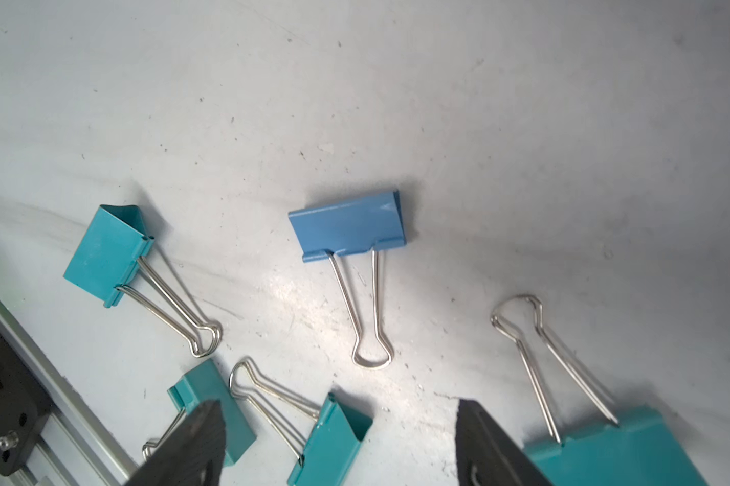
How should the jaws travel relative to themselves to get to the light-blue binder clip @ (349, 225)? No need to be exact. Right 0 centimetres, up 2 centimetres, forward 8 centimetres.
